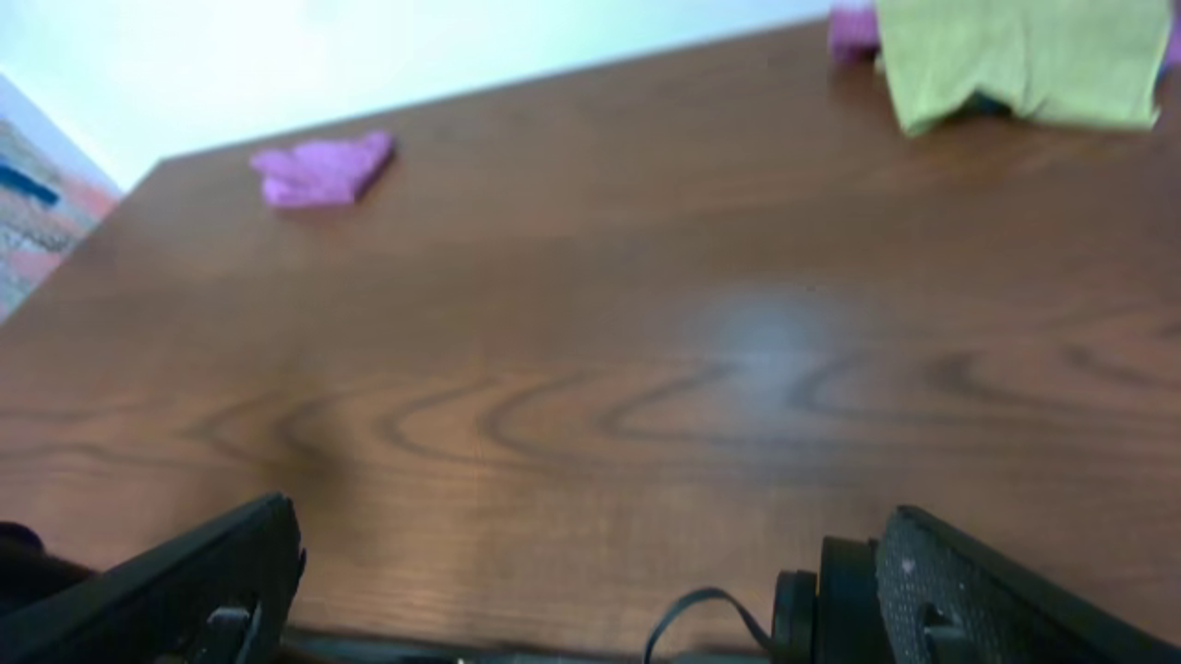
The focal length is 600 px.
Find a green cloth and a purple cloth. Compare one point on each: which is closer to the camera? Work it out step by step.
Green cloth: at (1060, 56), depth ≈ 51.3 cm
Purple cloth: at (318, 174), depth ≈ 77.2 cm
Depths: 51.3 < 77.2
Closer to the camera: green cloth
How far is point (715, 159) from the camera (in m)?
0.62
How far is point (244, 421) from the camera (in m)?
0.56
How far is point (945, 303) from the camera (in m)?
0.43
